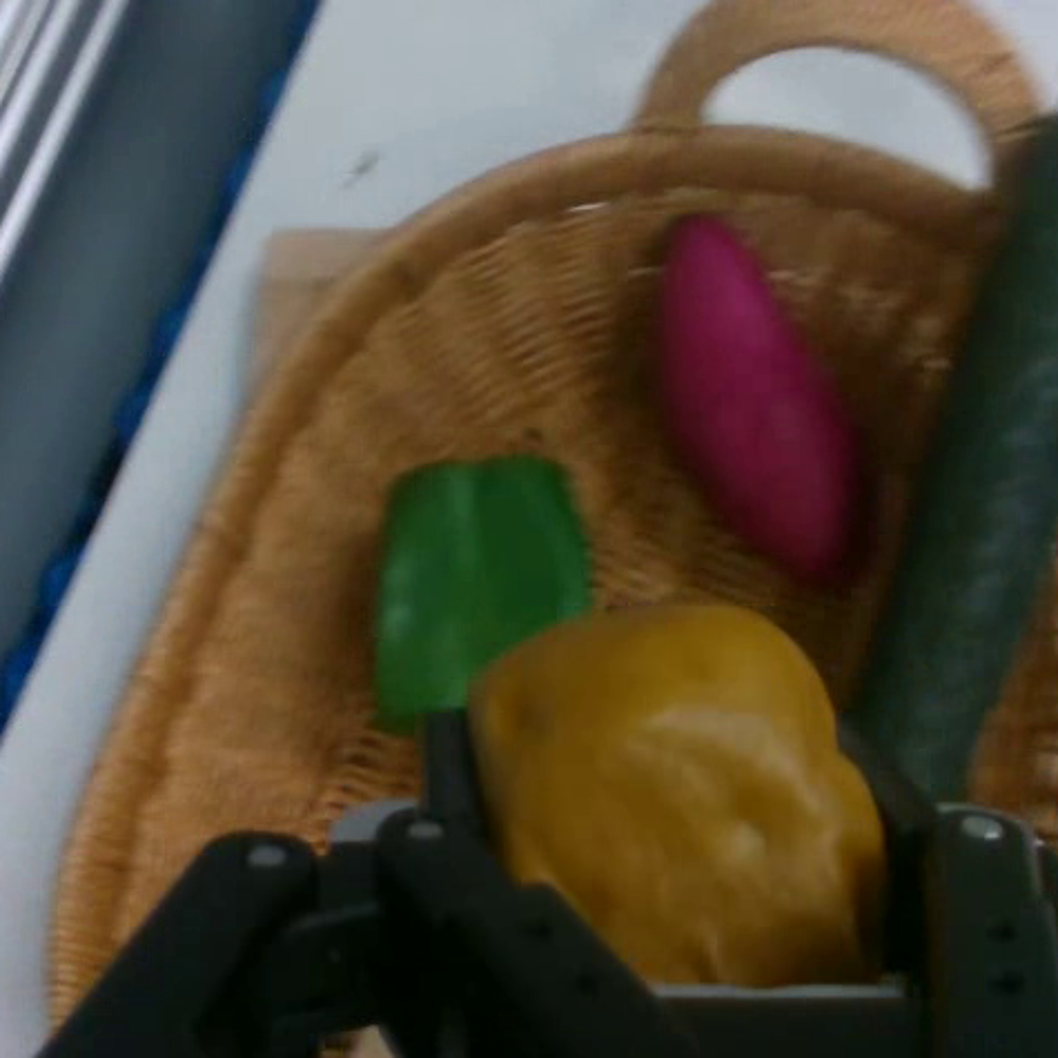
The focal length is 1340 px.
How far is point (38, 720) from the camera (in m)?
0.467
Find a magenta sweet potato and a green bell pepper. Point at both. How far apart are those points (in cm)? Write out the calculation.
Magenta sweet potato: pixel (753, 404), depth ≈ 37.9 cm
Green bell pepper: pixel (473, 580), depth ≈ 35.8 cm
Offset in the image plane ≈ 9.3 cm
Depth offset = 37.9 - 35.8 = 2.1 cm
Total distance = sqrt(offset in the image plane^2 + depth offset^2) = sqrt(9.3^2 + 2.1^2) = 9.5 cm
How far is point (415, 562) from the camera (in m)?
0.362
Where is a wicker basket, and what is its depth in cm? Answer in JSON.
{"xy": [257, 671], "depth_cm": 40.1}
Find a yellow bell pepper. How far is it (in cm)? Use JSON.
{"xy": [682, 789], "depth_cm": 14.0}
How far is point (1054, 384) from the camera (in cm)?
31.6
